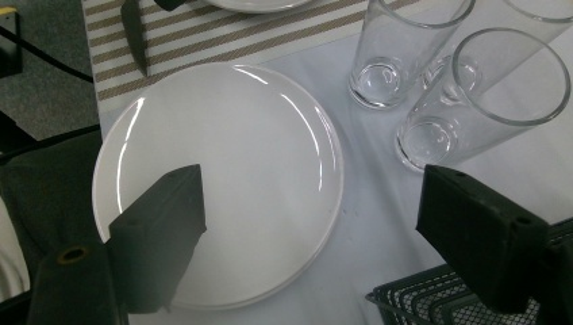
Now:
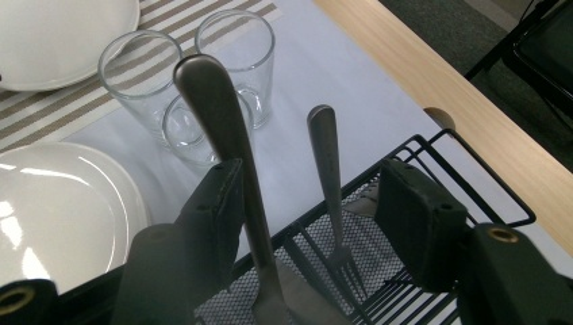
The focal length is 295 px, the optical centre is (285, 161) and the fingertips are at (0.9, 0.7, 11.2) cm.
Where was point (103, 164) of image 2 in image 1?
[301, 100]
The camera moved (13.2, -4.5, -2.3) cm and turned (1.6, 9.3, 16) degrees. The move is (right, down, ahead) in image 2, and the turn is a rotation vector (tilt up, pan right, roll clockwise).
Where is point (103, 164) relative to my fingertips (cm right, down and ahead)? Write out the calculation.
Same point in image 1: (301, 100)
Lens distortion: small
With the camera's turn undone = (301, 100) rotated by (-1.6, -9.3, -16) degrees = (237, 113)
Shift in x = 237 - 103 = 134 px
Pixels from centre = 237 - 285 = -48 px
Depth = (focal length × move right - pixels from centre × move ahead) / shift = (295 × 13.2 - (-48) × (-2.3)) / 134 = (3894 - 110.4) / 134 = 3783.6 / 134 = 28.2 cm
Right of the camera ≈ -17.6 cm
Down from the camera ≈ 0.3 cm
Offset = (right, down, depth) - fingertips = (-17.6, 0.3, 28.2) - (0.9, 0.7, 11.2) = (-18.5, -0.4, 17.0) cm
Between the fingers? no
